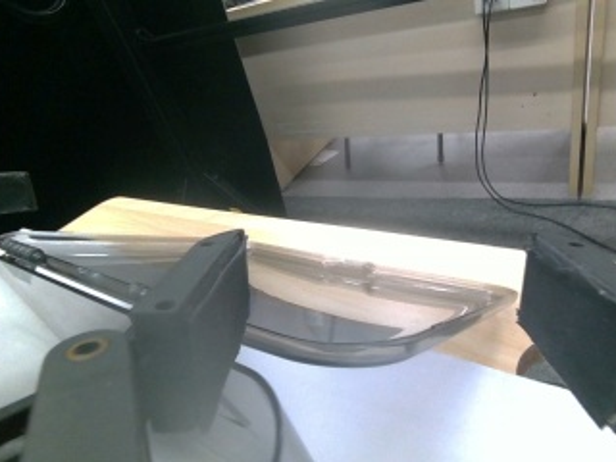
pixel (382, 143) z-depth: 197 cm.
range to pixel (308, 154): 203 cm.
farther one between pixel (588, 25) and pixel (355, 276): Pixel (588, 25).
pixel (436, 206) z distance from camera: 146 cm.
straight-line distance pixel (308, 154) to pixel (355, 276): 179 cm.
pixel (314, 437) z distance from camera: 18 cm.
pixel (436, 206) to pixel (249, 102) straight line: 72 cm.
